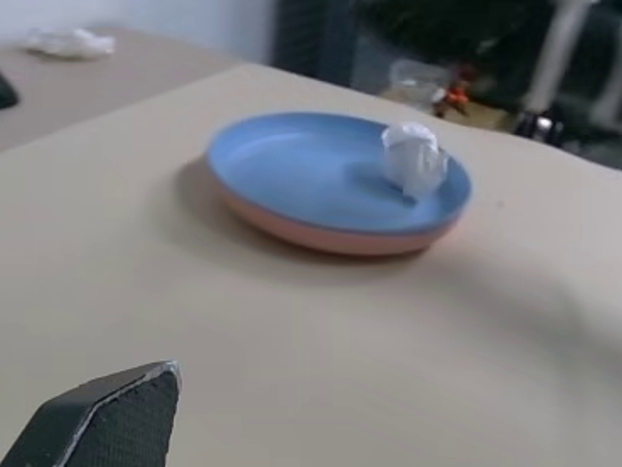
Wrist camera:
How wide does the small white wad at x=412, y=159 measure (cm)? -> Approximately 5.7 cm
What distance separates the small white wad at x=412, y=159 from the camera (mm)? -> Approximately 496 mm
